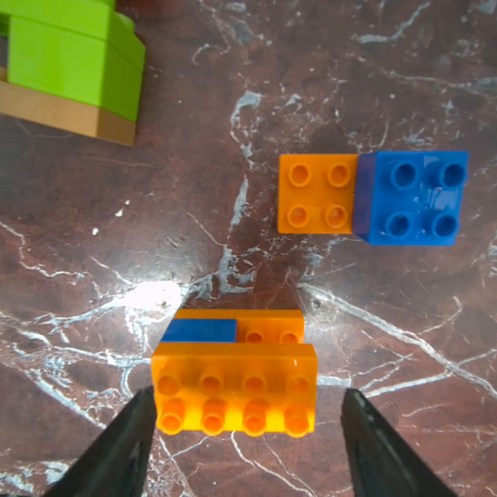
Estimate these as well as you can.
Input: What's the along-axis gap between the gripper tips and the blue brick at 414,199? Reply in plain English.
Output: The along-axis distance from the fingertips to the blue brick at 414,199 works out to 35 mm.
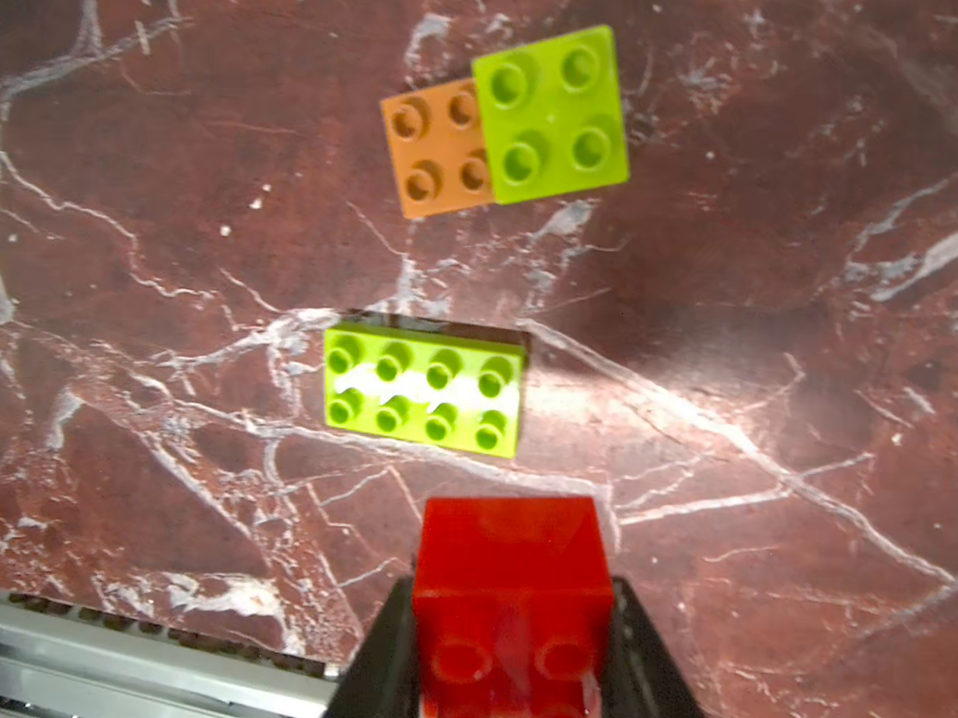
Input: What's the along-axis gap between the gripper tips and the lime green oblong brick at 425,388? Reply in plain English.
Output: The along-axis distance from the fingertips to the lime green oblong brick at 425,388 works out to 71 mm.
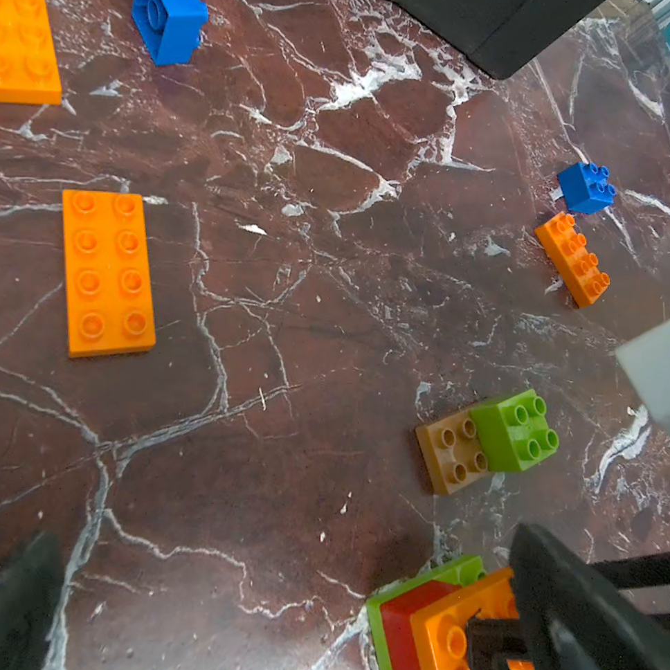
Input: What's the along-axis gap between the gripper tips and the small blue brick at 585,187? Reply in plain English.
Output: The along-axis distance from the fingertips to the small blue brick at 585,187 works out to 300 mm.
